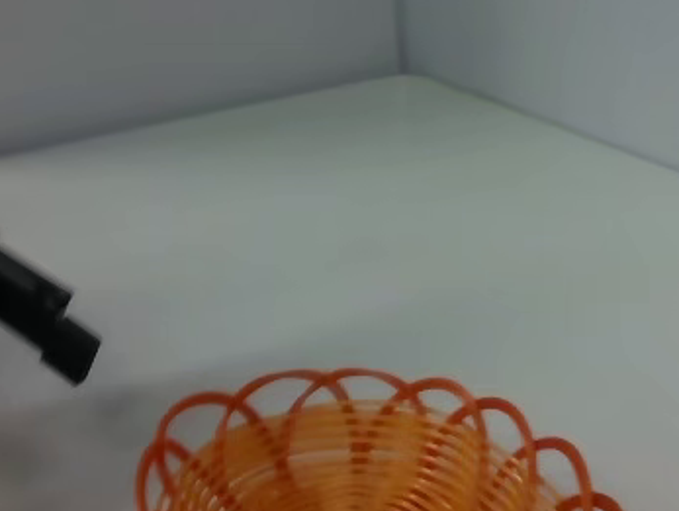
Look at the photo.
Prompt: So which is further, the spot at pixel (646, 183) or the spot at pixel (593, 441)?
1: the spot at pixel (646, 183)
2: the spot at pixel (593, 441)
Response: 1

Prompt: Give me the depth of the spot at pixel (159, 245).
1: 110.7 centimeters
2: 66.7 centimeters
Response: 2

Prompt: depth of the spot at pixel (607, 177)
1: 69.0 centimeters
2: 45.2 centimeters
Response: 1

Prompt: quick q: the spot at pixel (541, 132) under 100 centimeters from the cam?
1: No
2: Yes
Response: 2

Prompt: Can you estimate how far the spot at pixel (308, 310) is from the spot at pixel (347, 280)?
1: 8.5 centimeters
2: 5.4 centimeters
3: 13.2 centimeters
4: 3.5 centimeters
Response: 4

